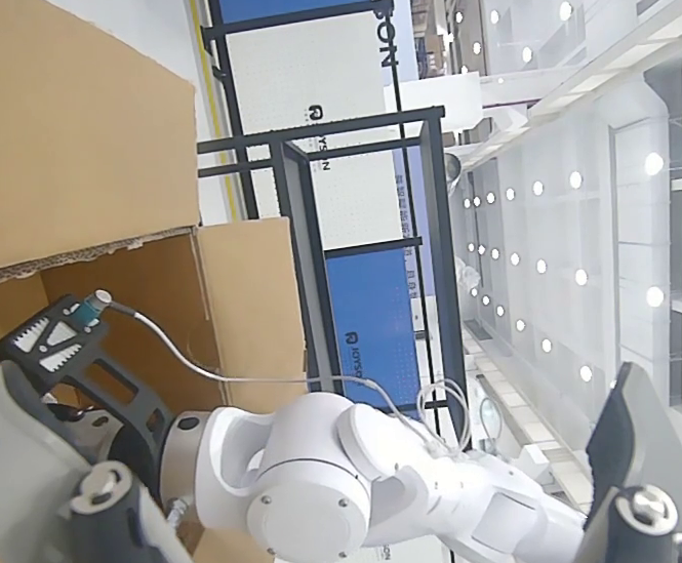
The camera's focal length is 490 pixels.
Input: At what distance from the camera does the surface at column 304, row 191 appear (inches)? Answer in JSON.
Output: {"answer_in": 51.0}
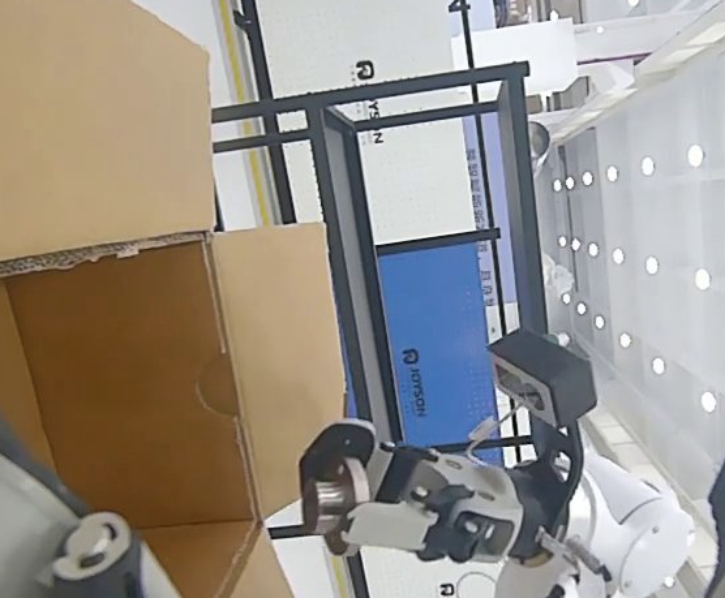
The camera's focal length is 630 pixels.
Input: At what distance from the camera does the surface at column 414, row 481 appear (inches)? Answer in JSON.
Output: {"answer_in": 14.6}
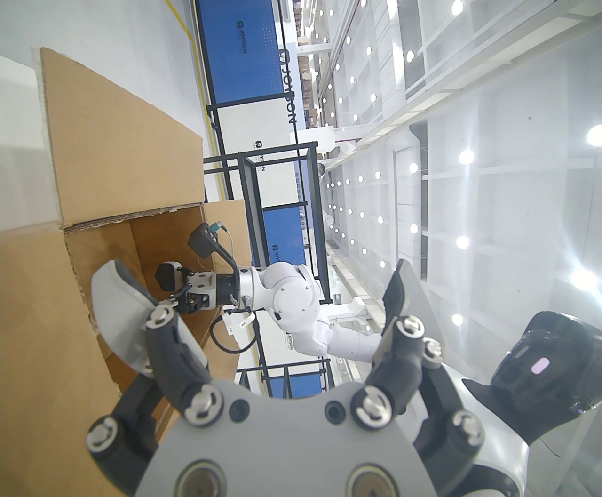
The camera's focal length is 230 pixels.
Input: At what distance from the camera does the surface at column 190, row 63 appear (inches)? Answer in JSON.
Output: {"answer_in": 95.4}
